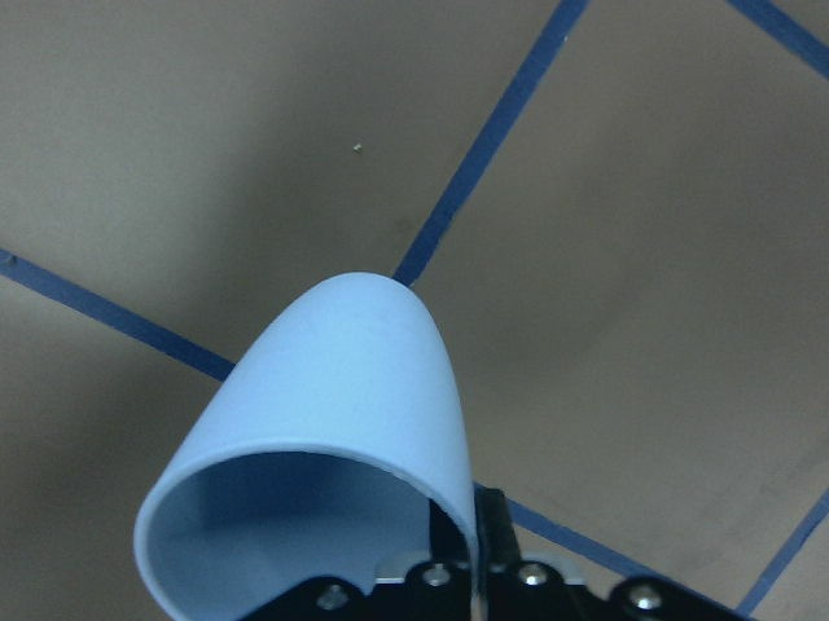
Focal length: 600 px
Operator: Is the light blue cup still farther away than 1.9 centimeters along the line the tool tip is pointing? (Y/N)
Robot: Y
Operator: Give me the side offset to the light blue cup, measured from the fingertips. Tell me briefly.
Robot: Around 4.9 centimeters left.
Operator: How far vertically does the light blue cup sit from the gripper's forward line, in the gripper's own frame? Tell me briefly.
Robot: Looks like 0.1 centimeters up.
